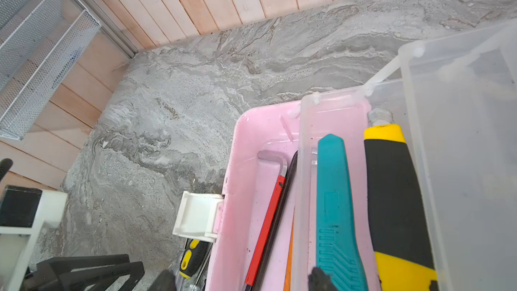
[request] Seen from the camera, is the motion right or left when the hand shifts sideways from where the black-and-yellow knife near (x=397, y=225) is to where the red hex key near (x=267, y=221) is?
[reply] left
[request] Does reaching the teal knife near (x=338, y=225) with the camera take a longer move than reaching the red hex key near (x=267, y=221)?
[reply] no
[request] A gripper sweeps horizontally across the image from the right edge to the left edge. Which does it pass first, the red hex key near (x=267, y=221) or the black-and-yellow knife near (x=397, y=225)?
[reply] the black-and-yellow knife
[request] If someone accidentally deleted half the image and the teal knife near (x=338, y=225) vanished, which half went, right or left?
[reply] right
